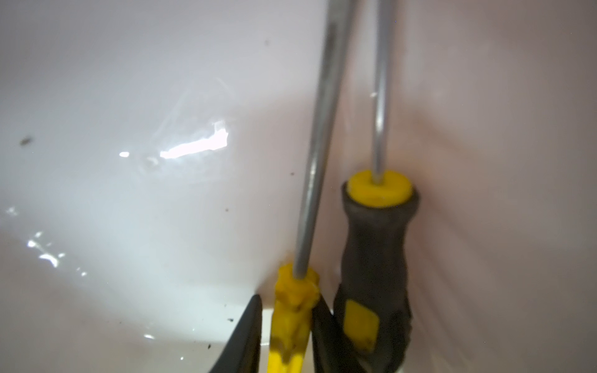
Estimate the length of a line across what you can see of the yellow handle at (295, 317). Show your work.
True span ≈ 1.6 cm
Opposite edges: (272, 315), (311, 319)
Apparent span = √((311 − 272)² + (319 − 315)²) = 39 px
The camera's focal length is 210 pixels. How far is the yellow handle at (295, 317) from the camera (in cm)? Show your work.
Depth = focal length × true span ÷ apparent span = 210 × 1.6 ÷ 39 = 8.6 cm
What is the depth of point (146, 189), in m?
0.073
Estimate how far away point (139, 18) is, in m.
0.050
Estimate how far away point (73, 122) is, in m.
0.062
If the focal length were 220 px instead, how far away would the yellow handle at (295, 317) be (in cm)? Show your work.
Depth = focal length × true span ÷ apparent span = 220 × 1.6 ÷ 39 = 9.0 cm
